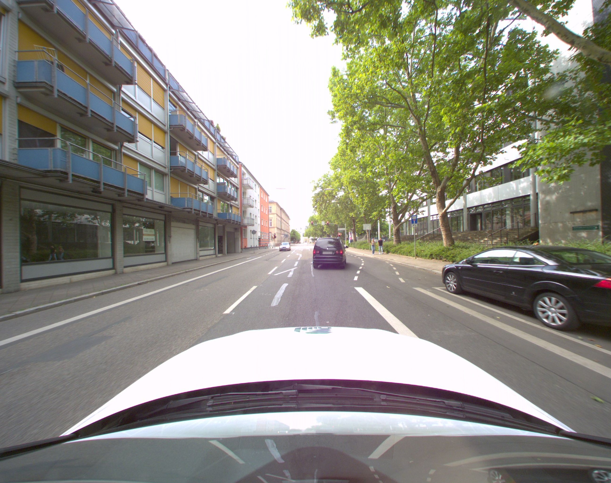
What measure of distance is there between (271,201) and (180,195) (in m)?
54.7

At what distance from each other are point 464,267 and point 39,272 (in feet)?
44.9

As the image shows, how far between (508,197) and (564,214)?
11.0m

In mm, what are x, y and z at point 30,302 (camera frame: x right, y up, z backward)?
(-7591, -1678, -6209)

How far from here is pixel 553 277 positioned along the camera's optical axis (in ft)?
13.4

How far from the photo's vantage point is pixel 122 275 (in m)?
11.0

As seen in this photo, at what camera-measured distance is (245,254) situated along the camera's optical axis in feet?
94.3

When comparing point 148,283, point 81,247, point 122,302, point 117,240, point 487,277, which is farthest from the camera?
point 81,247

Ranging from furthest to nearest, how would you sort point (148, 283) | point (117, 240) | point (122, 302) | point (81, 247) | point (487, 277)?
point (81, 247), point (117, 240), point (148, 283), point (122, 302), point (487, 277)

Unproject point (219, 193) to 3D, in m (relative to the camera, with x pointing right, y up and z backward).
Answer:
(-9.24, 4.66, -23.38)

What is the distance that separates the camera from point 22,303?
6108 mm

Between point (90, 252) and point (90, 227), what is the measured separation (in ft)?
5.41

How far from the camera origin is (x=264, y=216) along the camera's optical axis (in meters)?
47.9

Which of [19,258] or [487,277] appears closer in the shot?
[487,277]

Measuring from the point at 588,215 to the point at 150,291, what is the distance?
22343 millimetres

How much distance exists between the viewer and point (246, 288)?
25.0ft

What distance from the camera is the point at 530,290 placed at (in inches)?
172

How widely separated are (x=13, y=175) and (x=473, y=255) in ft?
44.0

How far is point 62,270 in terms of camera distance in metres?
8.61

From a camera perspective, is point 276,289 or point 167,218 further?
point 167,218

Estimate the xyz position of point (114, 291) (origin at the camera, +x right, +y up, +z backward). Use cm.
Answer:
(-688, -179, -807)

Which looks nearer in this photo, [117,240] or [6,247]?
[6,247]

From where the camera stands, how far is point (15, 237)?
23.6 feet
